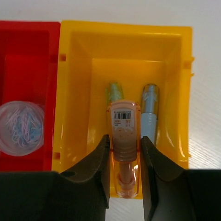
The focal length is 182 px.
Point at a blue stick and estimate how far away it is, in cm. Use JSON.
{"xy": [149, 115], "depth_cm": 21.0}
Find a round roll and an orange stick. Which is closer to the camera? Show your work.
Round roll: at (17, 127), depth ≈ 19.4 cm
Orange stick: at (126, 131), depth ≈ 12.8 cm
Comparison: 12.8 < 19.4
Answer: orange stick
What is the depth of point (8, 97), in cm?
23.5
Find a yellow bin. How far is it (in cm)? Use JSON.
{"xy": [122, 29], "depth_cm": 15.7}
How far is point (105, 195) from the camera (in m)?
0.090
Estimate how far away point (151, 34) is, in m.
0.158
